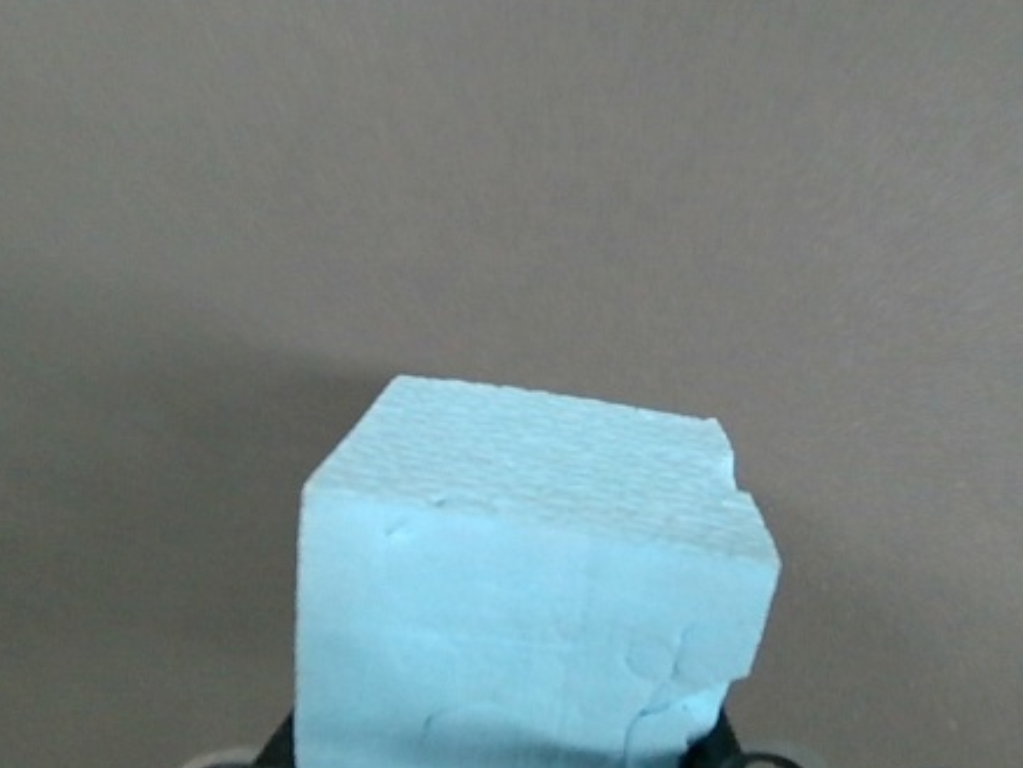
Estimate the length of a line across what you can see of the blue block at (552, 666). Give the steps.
Physical size ≈ 5.8 cm
Edge pixels: (297, 638), (726, 685)
Size in the image = √((726 − 297)² + (685 − 638)²) = 432 px
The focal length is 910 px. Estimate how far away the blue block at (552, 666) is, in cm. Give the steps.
Distance = focal length × physical size ÷ size in the image = 910 × 5.8 ÷ 432 = 12.2 cm
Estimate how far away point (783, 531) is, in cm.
22.8
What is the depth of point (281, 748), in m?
0.128
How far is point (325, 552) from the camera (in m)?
0.117
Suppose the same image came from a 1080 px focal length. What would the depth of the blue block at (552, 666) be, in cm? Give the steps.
Distance = focal length × physical size ÷ size in the image = 1080 × 5.8 ÷ 432 = 14.5 cm
